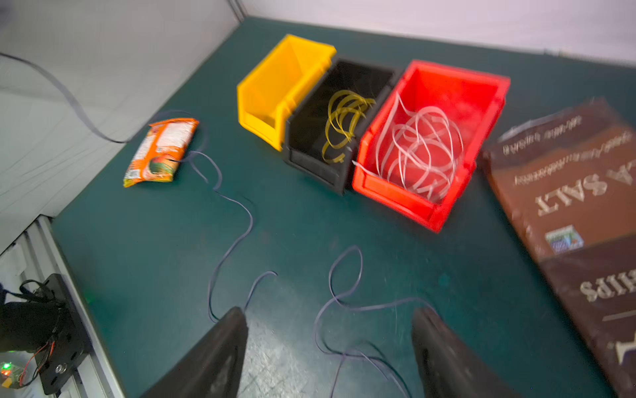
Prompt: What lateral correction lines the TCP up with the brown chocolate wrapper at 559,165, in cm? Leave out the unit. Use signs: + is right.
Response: +27.5

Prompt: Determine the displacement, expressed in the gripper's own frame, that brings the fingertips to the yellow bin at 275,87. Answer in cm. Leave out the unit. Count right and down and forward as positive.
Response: (-10.3, -6.6, +41.3)

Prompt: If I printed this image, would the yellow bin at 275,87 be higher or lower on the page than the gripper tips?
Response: higher

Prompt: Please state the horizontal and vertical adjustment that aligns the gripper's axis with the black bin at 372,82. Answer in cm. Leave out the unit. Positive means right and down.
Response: (+7.5, -7.7)

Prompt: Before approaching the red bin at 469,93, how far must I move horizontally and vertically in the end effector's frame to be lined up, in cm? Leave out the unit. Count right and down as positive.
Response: (+19.1, -6.6)

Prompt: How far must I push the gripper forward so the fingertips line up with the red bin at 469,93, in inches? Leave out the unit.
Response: 10.5

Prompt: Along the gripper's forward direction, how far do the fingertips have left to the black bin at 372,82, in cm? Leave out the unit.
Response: 35.6

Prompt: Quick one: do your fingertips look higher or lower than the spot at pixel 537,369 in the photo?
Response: higher

